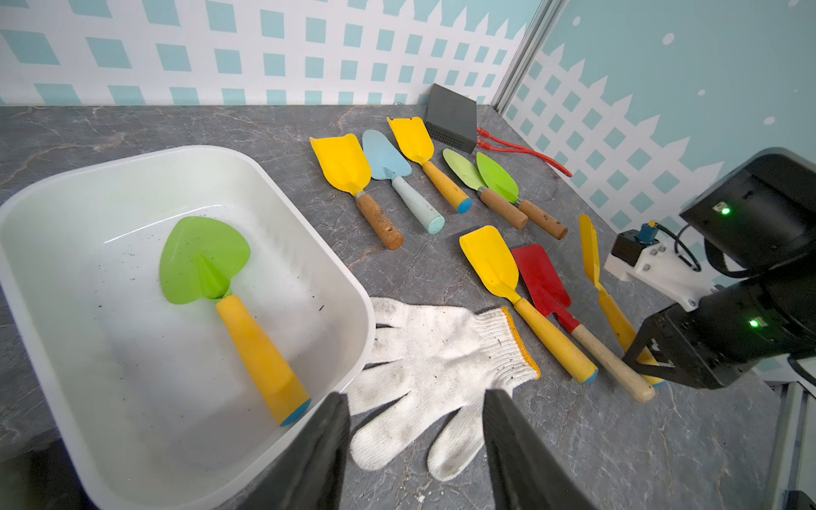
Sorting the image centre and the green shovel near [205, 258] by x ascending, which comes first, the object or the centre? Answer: The object.
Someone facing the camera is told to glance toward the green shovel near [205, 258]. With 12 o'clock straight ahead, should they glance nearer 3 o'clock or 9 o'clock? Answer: 3 o'clock.
